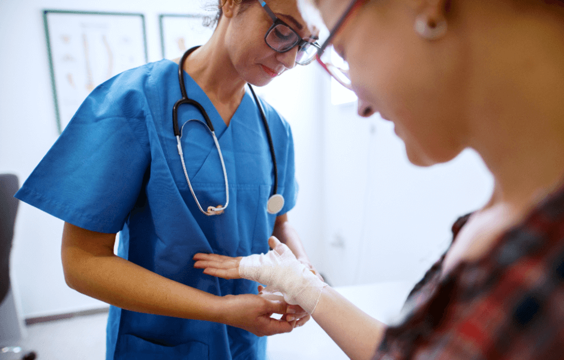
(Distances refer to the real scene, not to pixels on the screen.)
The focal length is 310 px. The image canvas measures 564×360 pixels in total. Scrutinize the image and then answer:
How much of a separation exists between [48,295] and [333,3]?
2891mm

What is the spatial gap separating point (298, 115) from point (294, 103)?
0.11 metres

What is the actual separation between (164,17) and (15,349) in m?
2.42

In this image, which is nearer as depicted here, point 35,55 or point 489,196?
point 489,196

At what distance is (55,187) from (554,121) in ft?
2.70

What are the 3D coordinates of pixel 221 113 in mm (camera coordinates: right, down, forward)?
(-175, -192, 876)

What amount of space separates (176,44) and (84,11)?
2.03 feet

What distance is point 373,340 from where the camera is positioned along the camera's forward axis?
2.14 feet

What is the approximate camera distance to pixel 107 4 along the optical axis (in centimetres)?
218

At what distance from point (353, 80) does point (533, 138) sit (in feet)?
0.65

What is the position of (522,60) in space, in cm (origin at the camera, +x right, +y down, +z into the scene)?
(21, -11, 27)

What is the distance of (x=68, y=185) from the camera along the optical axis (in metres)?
0.65

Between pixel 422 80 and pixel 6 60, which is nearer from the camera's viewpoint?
pixel 422 80

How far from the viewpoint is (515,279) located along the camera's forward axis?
0.68 ft

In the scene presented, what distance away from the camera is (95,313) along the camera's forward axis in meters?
2.45

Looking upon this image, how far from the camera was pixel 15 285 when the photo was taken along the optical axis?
219cm

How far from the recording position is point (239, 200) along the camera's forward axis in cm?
82

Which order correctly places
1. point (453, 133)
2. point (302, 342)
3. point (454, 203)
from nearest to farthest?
point (453, 133)
point (302, 342)
point (454, 203)

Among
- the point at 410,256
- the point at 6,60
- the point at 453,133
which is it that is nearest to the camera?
the point at 453,133

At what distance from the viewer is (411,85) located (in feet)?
1.08

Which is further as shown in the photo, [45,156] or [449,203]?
[449,203]

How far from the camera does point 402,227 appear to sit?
5.02 feet

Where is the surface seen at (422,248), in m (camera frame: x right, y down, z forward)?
(0.64, 0.31, 1.39)
